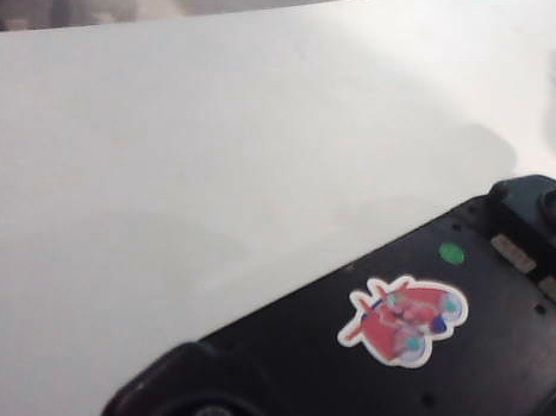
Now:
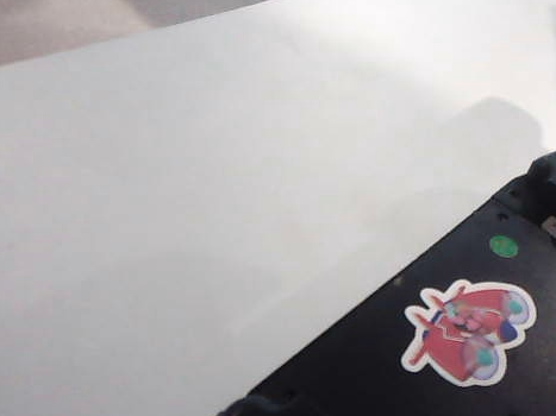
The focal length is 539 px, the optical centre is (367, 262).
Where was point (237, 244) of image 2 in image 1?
[213, 215]
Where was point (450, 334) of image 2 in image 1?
[386, 320]
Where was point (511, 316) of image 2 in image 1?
[444, 313]
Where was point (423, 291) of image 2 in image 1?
[370, 281]
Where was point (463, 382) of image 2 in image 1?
[389, 361]
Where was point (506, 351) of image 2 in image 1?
[433, 341]
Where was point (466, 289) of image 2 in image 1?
[409, 284]
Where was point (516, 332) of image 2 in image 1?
[445, 327]
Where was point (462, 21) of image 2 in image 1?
[462, 52]
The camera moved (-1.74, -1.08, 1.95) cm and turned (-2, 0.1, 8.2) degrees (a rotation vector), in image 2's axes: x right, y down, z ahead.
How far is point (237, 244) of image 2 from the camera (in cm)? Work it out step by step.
Same point in image 1: (213, 215)
Lens distortion: small
With the camera's turn undone = (213, 215) rotated by (2, -0.1, -8.2) degrees = (205, 219)
Parallax in x = 205 − 237 = -32 px
Pixels from centre = 205 − 367 = -162 px
Depth = (focal length × move right − pixels from centre × move ahead) / parallax = (539 × (-1.74) − (-162) × 1.95) / (-32) = (-937.86 − (-315.9)) / (-32) = -621.96 / (-32) = 19.4 cm
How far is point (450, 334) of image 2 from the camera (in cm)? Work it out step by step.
Same point in image 1: (386, 320)
Lens distortion: small
With the camera's turn undone = (386, 320) rotated by (2, -0.1, -8.2) degrees = (392, 298)
Parallax in x = 392 − 450 = -58 px
Pixels from centre = 392 − 367 = 25 px
Depth = (focal length × move right − pixels from centre × move ahead) / parallax = (539 × (-1.74) − 25 × 1.95) / (-58) = (-937.86 − 48.75) / (-58) = -986.61 / (-58) = 17.0 cm
